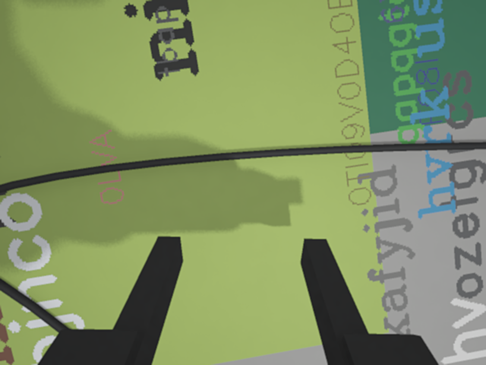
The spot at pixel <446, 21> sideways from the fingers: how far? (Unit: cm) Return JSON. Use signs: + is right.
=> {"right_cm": 9.5}
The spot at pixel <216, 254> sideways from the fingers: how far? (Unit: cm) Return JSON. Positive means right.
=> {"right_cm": -1.2}
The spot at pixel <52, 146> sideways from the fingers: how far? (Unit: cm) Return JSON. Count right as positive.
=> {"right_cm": -8.5}
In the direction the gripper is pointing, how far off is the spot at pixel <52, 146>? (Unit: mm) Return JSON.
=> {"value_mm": 28}
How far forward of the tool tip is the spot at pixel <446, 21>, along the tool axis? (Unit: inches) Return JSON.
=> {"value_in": 2.3}
